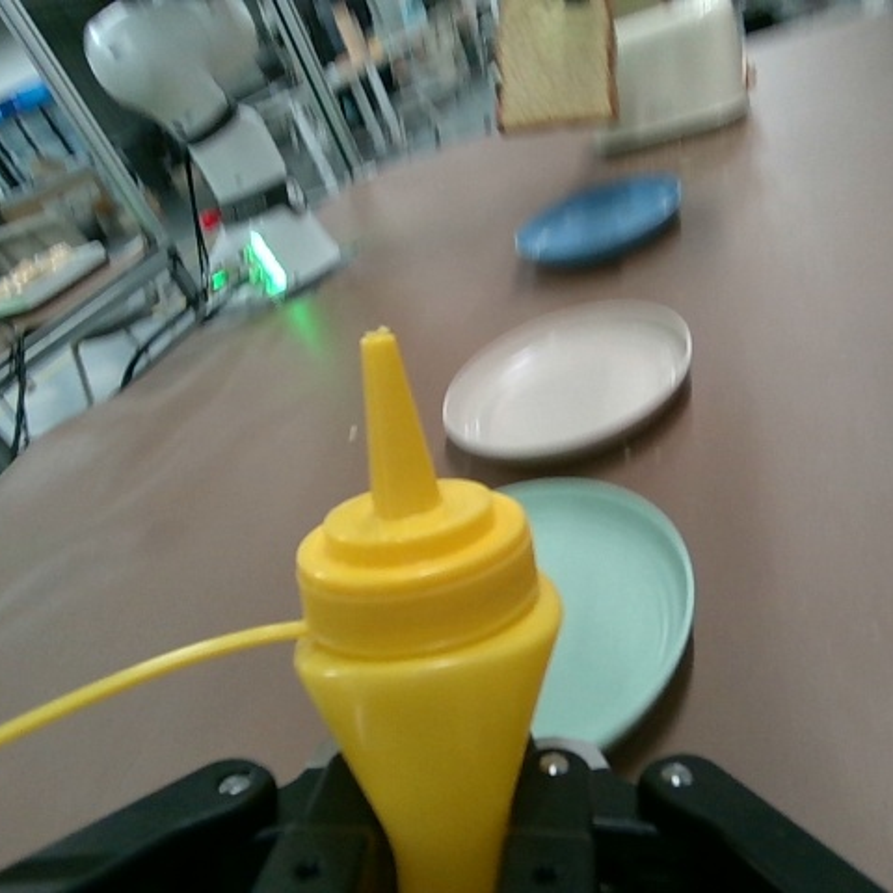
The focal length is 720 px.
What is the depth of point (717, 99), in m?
1.023
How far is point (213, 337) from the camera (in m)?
1.049
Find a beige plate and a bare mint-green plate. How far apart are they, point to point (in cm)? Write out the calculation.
Beige plate: at (566, 380), depth ≈ 56.3 cm
Bare mint-green plate: at (622, 594), depth ≈ 38.2 cm
Difference across the image ≈ 13.2 cm
Depth difference = 56.3 - 38.2 = 18.1 cm
Straight-line distance = sqrt(difference across the image^2 + depth difference^2) = sqrt(13.2^2 + 18.1^2) = 22.4 cm
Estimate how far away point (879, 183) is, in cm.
70.5
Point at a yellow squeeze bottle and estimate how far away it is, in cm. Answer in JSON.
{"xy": [423, 650], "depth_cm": 10.2}
